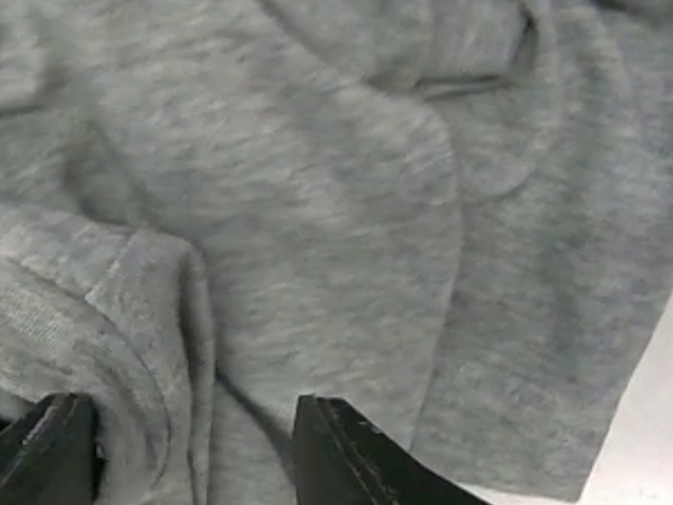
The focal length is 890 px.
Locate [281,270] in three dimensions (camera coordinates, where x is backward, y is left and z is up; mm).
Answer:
(-174, 11, -4)

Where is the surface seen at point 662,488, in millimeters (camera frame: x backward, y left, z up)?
(-231, -80, -59)

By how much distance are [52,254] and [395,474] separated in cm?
6.6

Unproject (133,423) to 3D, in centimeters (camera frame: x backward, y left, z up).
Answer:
(-15.0, 3.5, -3.0)

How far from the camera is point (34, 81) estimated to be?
0.150 m

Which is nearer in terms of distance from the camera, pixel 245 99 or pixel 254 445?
pixel 245 99

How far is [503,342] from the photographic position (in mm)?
207

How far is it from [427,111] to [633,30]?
5.9 centimetres

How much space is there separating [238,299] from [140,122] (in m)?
0.044

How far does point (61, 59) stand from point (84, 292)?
41 mm

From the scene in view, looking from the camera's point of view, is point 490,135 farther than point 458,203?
Yes

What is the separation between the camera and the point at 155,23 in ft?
0.471

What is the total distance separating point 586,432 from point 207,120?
116mm

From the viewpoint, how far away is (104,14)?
0.464 feet

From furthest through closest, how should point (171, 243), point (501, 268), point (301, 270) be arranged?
1. point (501, 268)
2. point (301, 270)
3. point (171, 243)

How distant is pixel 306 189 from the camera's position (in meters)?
0.160

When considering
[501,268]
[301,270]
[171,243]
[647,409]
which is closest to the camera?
[171,243]

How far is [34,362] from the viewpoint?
141mm

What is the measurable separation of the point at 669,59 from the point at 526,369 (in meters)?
0.072

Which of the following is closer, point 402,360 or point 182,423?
point 182,423

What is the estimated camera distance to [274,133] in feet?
0.507

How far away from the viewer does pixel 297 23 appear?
14.8 centimetres

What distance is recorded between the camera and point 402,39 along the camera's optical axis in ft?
0.509
